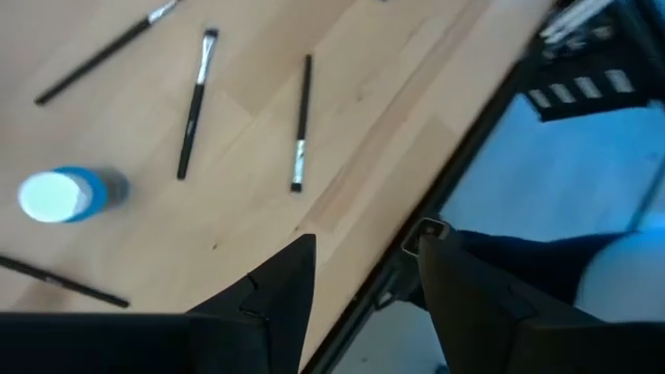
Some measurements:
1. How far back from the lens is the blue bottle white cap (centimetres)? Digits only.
18
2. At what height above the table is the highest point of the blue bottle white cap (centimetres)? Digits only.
10
